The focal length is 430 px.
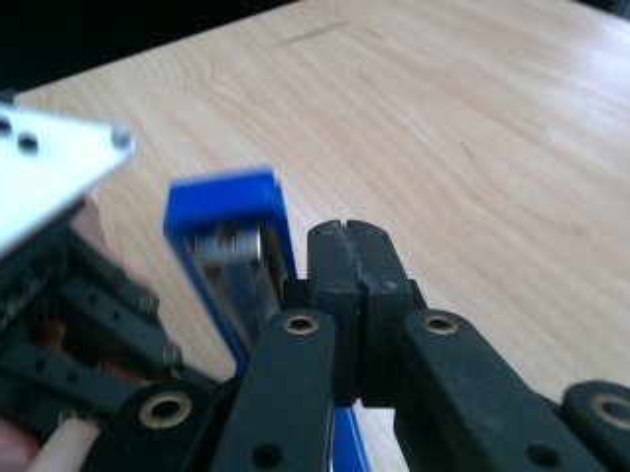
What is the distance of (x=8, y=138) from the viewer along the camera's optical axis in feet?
0.337

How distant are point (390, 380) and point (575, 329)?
0.555ft

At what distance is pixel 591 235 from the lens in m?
0.243

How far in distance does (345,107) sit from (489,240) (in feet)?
0.512

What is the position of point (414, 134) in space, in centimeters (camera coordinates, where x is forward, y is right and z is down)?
(30.8, 7.1, -7.3)

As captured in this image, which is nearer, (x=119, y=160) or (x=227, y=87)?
(x=119, y=160)

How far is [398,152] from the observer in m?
0.297

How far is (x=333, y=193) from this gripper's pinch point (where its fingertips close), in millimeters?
166

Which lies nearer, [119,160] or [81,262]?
[119,160]

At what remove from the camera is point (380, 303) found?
7.8 centimetres

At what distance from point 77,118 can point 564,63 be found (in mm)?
404

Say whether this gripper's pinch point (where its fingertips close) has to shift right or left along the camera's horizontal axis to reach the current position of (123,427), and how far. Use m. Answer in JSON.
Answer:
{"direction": "left", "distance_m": 0.032}

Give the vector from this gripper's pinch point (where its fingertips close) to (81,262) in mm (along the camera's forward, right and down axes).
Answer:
(40, -91, 3)

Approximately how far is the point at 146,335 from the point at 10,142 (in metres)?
0.080

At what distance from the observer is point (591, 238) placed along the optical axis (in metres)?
0.241

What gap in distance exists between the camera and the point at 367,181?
280 mm

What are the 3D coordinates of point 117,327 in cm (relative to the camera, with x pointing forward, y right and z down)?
(15.0, -7.0, 3.2)

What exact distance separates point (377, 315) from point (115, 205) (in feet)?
0.819

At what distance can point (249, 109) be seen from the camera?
13.38 inches

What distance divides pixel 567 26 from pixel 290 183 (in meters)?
0.315

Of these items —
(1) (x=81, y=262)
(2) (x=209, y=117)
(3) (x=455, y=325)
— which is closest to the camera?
(3) (x=455, y=325)

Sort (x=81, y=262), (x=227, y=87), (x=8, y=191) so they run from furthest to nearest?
(x=227, y=87) → (x=81, y=262) → (x=8, y=191)

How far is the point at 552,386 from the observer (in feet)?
0.626

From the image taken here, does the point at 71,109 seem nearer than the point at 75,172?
No

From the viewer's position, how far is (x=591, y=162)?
11.03 inches

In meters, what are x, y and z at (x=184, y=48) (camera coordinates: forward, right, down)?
(0.411, -0.127, -0.182)

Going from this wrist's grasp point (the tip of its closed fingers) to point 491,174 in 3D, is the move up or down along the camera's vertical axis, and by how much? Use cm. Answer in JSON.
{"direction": "up", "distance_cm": 4.7}
